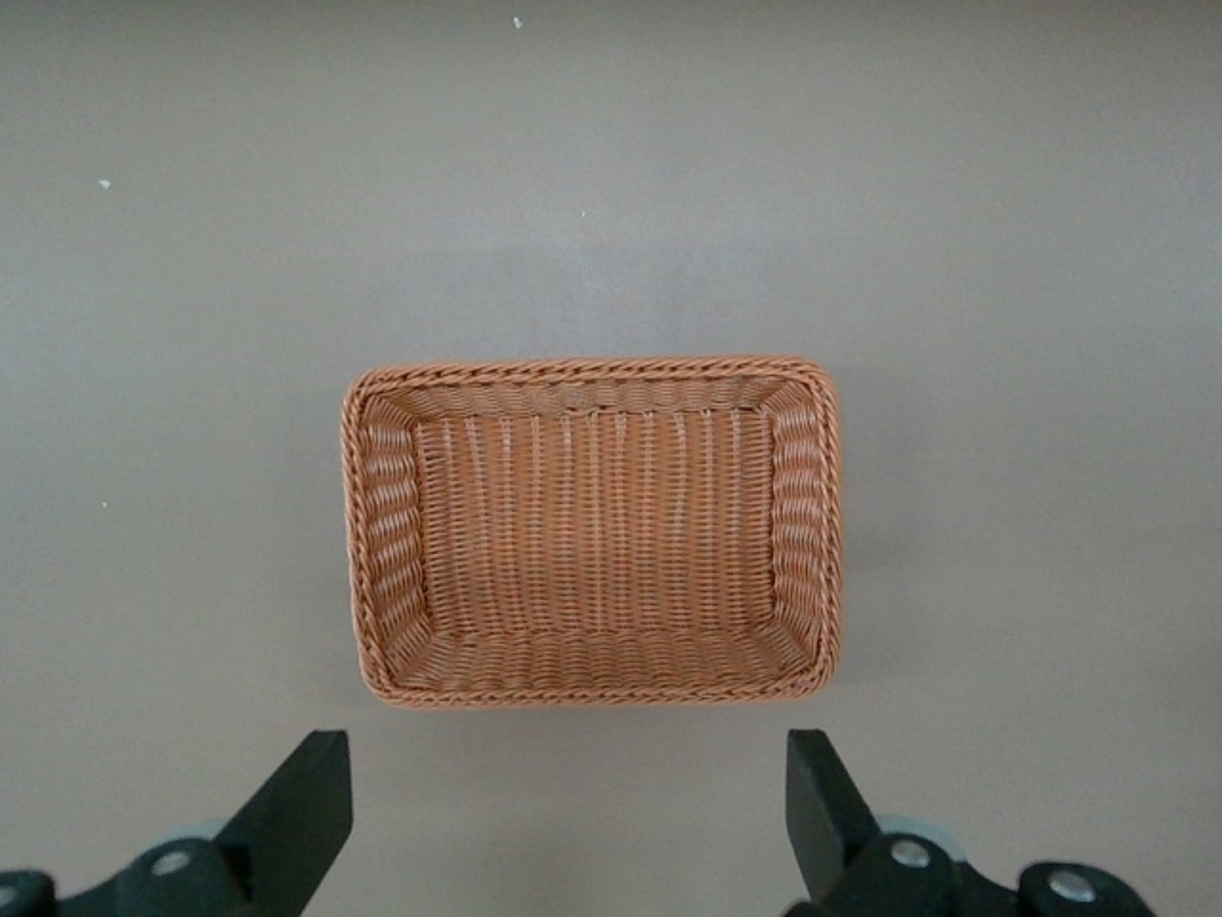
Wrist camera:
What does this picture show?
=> An empty, rectangular woven basket sits on a plain grey surface, with two dark gripper fingers at the bottom of the view.
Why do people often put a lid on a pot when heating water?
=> A lid traps heat so the water boils faster.
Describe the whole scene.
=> A camera looks down on a plain grey surface with an orange-brown woven basket near the middle and nothing inside it. Two black gripper fingers reach in from the bottom left and bottom right. A few tiny pale specks are scattered on the surface.
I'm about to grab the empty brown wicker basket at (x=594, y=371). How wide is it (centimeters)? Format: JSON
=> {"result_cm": 23.9}
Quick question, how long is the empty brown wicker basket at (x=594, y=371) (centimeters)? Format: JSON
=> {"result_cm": 34.3}
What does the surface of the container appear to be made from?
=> It seems to be made of woven wicker or a wicker-like material.
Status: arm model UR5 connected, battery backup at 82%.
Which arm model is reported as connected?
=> UR5
